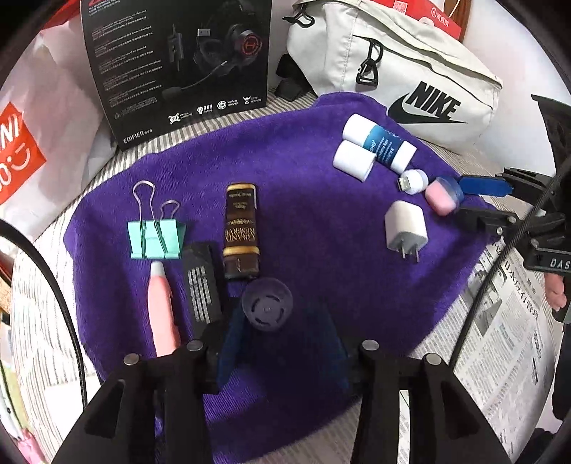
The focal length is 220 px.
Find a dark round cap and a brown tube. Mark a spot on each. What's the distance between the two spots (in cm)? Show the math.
Dark round cap: pixel (266, 304), depth ≈ 11.5 cm
Brown tube: pixel (241, 228), depth ≈ 14.2 cm
Offset in the image plane ≈ 4.7 cm
Depth offset = 14.2 - 11.5 = 2.7 cm
Distance = √(offset in the image plane² + depth offset²) = √(4.7² + 2.7²) = 5.4 cm
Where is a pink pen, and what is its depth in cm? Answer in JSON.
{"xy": [163, 307], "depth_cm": 11.2}
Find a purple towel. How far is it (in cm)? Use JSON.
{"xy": [314, 228], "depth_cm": 15.7}
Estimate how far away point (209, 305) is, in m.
0.115
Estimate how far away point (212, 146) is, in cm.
16.7
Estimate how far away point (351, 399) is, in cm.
10.1
